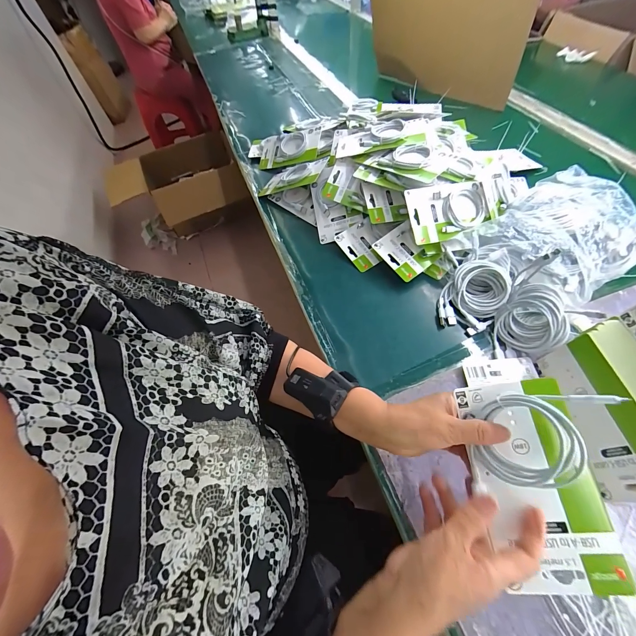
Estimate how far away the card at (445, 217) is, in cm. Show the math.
Edge pixels: (409, 219), (485, 204)
True size ≈ 14.0 cm
Size in pixels = sqrt((485 - 409)^2 + (219 - 204)^2) = 77 px
Focal length ≈ 280 px
Distance from the camera = focal length * true size / size in pixels = 280 * 14.0 / 77 = 50.9 cm
